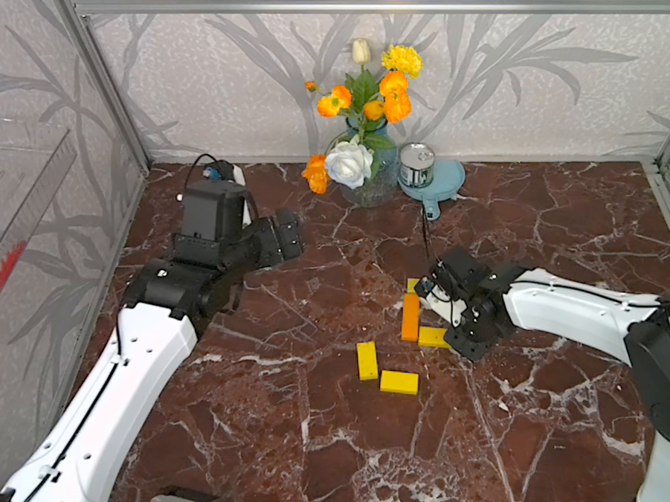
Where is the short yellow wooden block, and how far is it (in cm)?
(392, 381), 90.3 cm
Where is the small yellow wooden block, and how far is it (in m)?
(366, 351), 0.931 m
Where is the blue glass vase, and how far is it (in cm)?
(365, 133), 101.6 cm
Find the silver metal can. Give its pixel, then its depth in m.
(416, 157), 1.163 m
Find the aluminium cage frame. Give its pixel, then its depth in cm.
(92, 3), 95.1 cm
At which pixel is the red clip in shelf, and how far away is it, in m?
(7, 266), 0.669 m
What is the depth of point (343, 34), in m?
1.039
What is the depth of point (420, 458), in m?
0.830
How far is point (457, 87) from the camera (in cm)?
113.6
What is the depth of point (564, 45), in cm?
106.3
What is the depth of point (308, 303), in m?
1.008
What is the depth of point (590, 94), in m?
1.151
